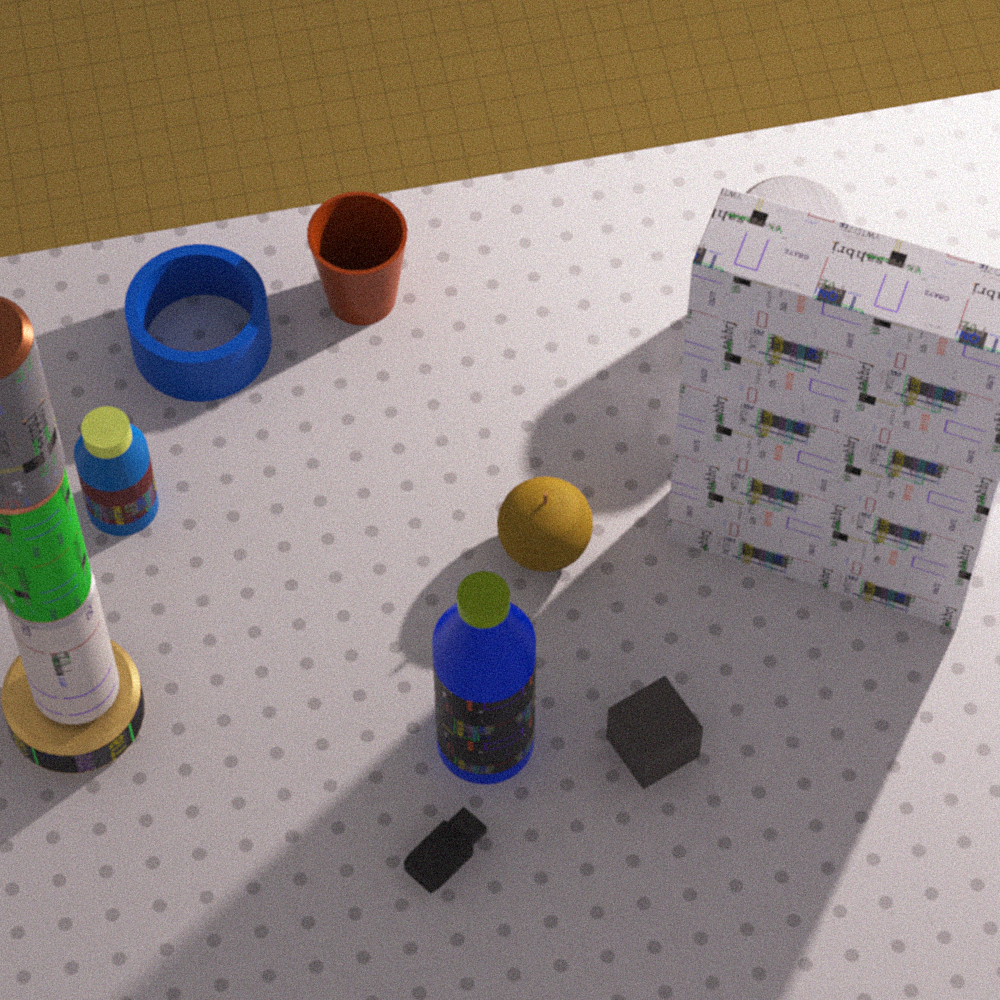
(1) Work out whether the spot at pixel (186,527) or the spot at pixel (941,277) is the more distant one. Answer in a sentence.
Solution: Between the spot at pixel (186,527) and the spot at pixel (941,277), the greater distance from the camera belongs to the spot at pixel (186,527).
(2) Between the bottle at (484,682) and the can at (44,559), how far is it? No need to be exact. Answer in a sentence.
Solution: The straight-line distance between the can at (44,559) and the bottle at (484,682) is 0.3 metres.
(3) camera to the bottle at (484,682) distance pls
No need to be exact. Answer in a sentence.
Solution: The distance between the camera and the bottle at (484,682) comes out to 1.7 metres.
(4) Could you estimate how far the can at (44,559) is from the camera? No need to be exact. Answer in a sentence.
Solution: Judging by eye, the can at (44,559) is 1.7 metres from the camera.
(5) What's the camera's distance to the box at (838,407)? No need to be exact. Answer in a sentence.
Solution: The depth of the box at (838,407) is 1.7 metres.
